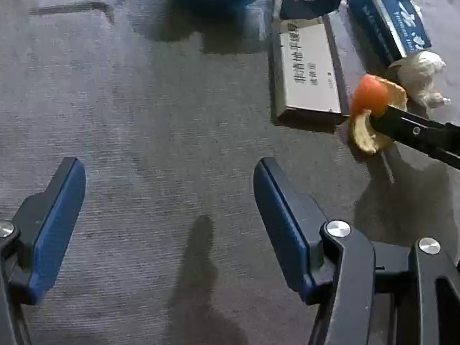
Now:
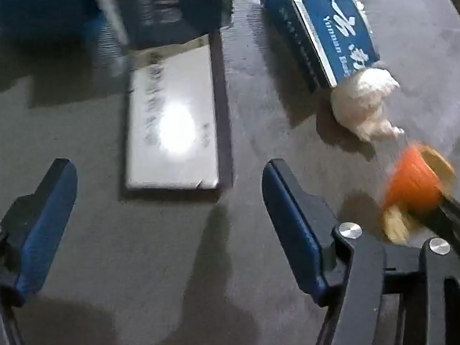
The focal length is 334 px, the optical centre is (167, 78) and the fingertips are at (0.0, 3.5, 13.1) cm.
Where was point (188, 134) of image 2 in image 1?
[320, 77]
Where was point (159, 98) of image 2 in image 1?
[299, 52]
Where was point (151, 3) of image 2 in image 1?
out of view
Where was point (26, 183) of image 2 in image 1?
[207, 108]
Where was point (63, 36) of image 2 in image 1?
[226, 6]
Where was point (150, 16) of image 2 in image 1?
out of view
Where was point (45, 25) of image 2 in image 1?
out of view
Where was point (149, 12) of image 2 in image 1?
out of view
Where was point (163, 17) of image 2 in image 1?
out of view
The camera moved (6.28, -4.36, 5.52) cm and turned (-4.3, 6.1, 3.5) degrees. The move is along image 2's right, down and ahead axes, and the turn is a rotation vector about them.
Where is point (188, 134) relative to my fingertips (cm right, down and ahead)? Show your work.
In image 1: (320, 77)
Lens distortion: too large to triangulate
Estimated depth ≈ 14.1 cm
Right of the camera = (x - centre x) * depth / focal length = (188 - 167) * 14.1 / 334 = 0.9 cm
Down from the camera = (y - centre y) * depth / focal length = (134 - 78) * 14.1 / 334 = 2.4 cm
Offset = (right, down, depth) - fingertips = (0.9, 2.4, 14.1) - (0.0, 3.5, 13.1) = (0.9, -1.1, 1.0) cm
Would closing now pinch that exact spot? maybe
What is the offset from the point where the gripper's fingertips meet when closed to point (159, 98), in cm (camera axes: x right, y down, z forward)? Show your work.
In image 1: (299, 52)
Lens distortion: too large to triangulate
Estimated depth ≈ 14.6 cm
Right of the camera = (x - centre x) * depth / focal length = (159 - 167) * 14.6 / 334 = -0.3 cm
Down from the camera = (y - centre y) * depth / focal length = (98 - 78) * 14.6 / 334 = 0.9 cm
Offset = (right, down, depth) - fingertips = (-0.3, 0.9, 14.6) - (0.0, 3.5, 13.1) = (-0.3, -2.6, 1.5) cm
Would closing now pinch that exact spot? no
